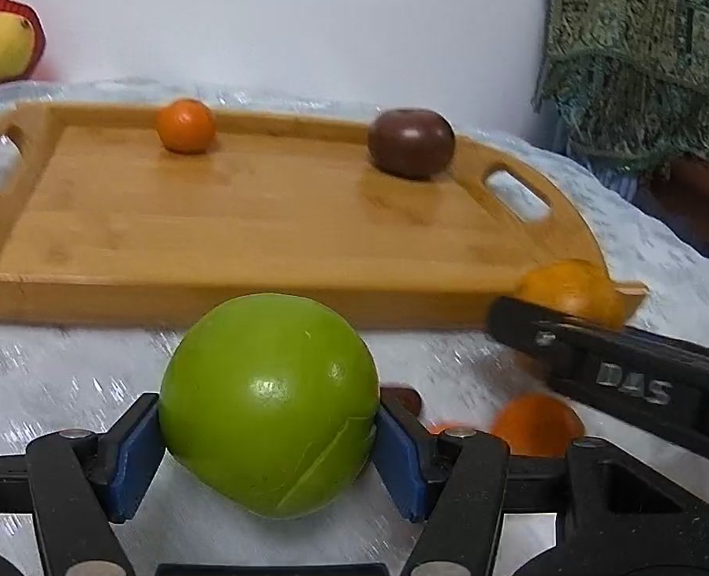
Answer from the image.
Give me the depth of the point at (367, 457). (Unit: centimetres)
13.6 centimetres.
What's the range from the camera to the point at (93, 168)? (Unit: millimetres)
347 millimetres.
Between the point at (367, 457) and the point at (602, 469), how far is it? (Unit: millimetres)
61 millimetres.
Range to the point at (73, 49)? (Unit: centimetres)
65.6 centimetres.
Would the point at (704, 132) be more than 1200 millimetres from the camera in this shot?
No.
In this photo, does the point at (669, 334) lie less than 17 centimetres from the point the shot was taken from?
No.
